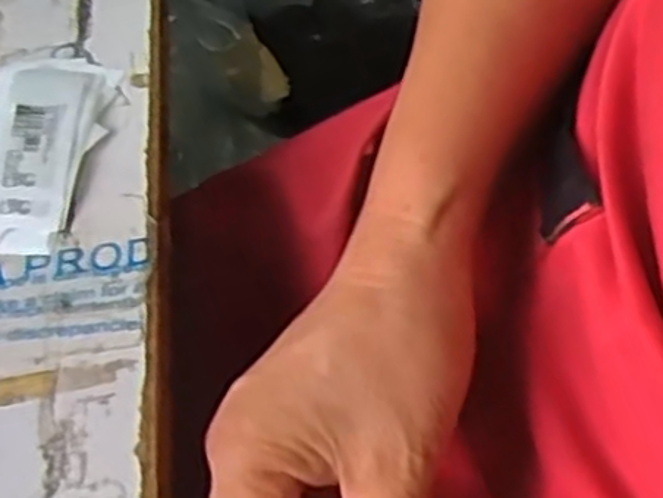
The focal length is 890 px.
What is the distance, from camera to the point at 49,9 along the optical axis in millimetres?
451

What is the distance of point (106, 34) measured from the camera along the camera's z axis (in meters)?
0.43

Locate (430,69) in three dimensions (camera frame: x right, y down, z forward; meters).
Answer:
(0.034, -0.061, 0.301)

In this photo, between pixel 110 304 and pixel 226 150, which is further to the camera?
pixel 226 150

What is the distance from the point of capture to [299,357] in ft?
0.87

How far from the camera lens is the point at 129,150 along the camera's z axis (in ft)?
1.30

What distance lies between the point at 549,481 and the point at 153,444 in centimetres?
13.6

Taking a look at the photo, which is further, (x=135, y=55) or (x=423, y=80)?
(x=135, y=55)

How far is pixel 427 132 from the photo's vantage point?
11.27 inches

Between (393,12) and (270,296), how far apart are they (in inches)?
22.89

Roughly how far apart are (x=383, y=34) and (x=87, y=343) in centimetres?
66.2

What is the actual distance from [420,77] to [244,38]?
53.4cm

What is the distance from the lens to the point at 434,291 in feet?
0.87

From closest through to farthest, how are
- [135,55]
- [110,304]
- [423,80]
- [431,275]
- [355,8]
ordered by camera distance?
[431,275]
[423,80]
[110,304]
[135,55]
[355,8]

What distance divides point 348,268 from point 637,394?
94mm

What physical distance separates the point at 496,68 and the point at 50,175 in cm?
19.1

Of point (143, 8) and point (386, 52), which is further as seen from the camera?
point (386, 52)

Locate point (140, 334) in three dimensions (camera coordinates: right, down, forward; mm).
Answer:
(-70, 31, 347)

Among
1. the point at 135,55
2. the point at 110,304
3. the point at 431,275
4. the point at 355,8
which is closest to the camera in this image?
the point at 431,275

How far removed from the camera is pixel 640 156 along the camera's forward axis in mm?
272

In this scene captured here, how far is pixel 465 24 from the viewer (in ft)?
1.02

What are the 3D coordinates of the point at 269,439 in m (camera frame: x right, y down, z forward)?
(-0.017, 0.053, 0.258)

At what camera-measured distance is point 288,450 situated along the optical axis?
258mm
